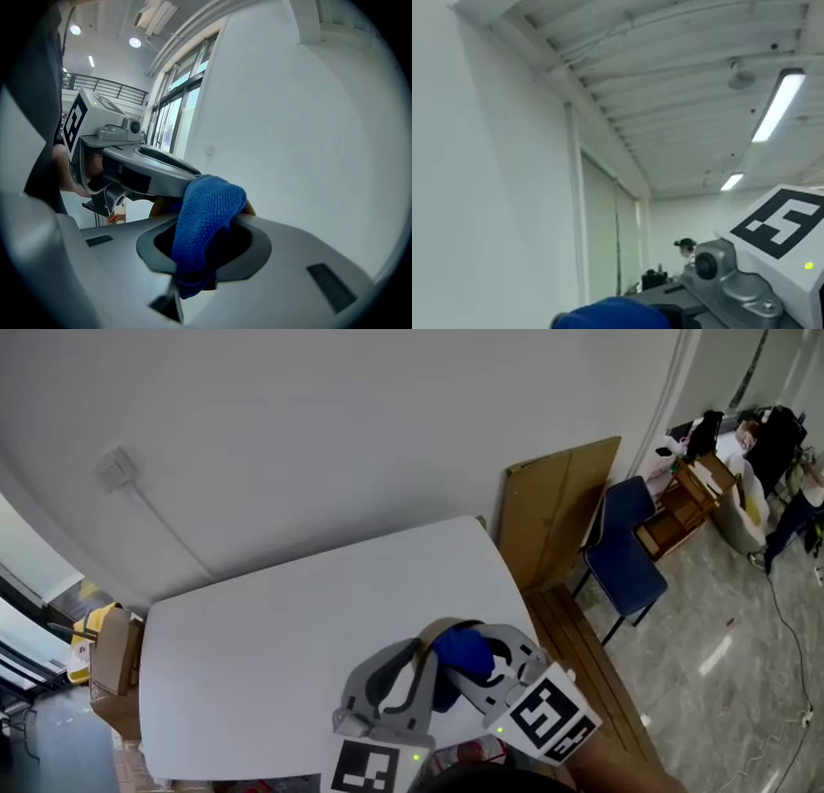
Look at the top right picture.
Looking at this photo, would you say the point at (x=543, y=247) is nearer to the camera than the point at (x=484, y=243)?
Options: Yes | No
No

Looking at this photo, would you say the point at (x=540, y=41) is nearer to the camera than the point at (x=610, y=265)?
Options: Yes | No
Yes

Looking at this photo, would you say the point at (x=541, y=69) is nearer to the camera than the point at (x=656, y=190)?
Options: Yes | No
Yes

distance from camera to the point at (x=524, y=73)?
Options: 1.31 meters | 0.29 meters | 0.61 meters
1.31 meters

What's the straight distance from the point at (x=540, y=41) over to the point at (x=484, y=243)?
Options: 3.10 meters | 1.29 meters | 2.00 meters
1.29 meters

